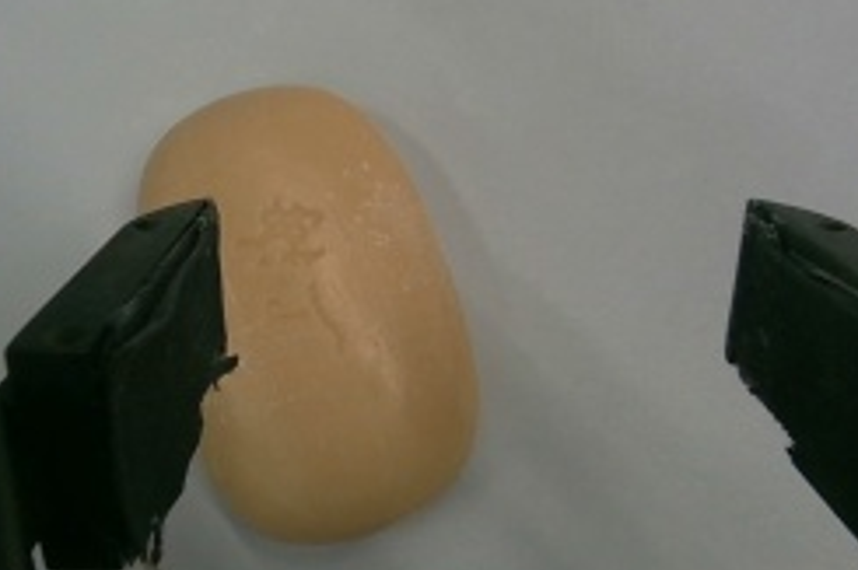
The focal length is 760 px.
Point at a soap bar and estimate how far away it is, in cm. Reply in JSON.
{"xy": [337, 435], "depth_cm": 13.5}
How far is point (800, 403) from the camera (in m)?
0.08
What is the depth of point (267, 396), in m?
0.14
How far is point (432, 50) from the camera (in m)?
0.19
